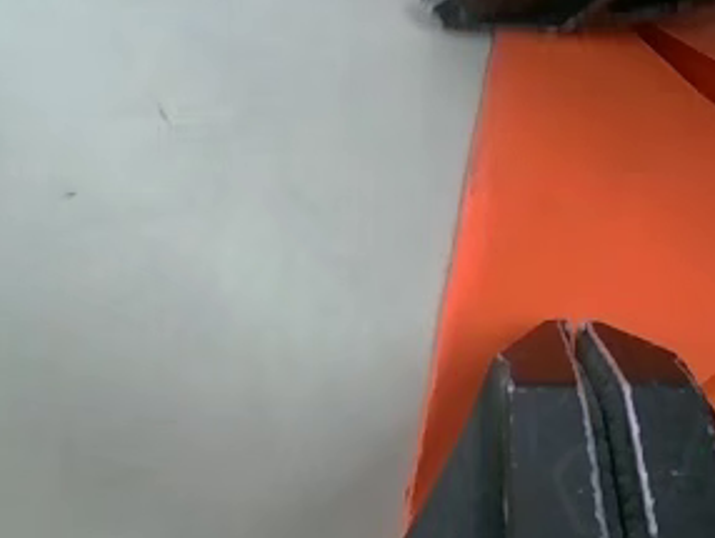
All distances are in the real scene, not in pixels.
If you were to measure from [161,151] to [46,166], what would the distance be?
1.1 cm

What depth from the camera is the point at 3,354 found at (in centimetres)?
9.4

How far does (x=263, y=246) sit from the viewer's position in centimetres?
10.4

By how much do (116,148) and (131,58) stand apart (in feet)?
0.039

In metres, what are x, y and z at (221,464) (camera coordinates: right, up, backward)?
(-0.012, -0.018, -0.091)

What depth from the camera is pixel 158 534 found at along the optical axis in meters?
0.087

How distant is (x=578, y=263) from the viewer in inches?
4.19

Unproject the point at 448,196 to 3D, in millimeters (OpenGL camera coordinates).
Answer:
(10, 8, -111)

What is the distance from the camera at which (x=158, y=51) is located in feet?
0.372

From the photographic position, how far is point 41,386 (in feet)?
0.305

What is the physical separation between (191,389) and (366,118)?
0.125 feet

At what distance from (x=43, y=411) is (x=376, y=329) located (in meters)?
0.032

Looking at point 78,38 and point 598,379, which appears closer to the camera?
point 598,379

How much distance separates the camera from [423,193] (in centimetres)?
11.1

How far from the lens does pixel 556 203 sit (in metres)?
0.110

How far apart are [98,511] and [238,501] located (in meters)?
0.012

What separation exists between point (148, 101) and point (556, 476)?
6.5 centimetres

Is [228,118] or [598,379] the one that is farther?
[228,118]

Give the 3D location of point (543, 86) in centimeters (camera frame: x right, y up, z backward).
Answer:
(2.3, 2.3, -12.1)

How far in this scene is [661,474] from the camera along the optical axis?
0.065m
